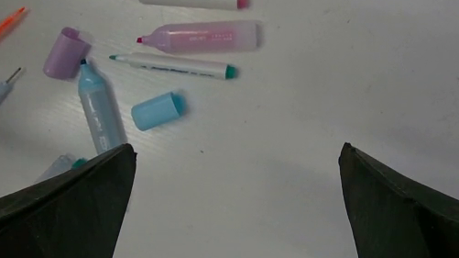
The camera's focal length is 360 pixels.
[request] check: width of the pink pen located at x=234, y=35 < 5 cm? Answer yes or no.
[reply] yes
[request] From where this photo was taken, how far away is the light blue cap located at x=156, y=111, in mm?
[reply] 312 mm, roughly.
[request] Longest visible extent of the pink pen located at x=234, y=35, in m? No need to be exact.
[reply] Maybe 0.10 m.
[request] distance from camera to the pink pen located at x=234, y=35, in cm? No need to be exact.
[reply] 31 cm or so.
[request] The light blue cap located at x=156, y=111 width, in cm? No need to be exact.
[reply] About 2 cm, judging by the image.
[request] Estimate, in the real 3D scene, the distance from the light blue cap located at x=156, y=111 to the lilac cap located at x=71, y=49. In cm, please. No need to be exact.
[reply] It comes to 9 cm.
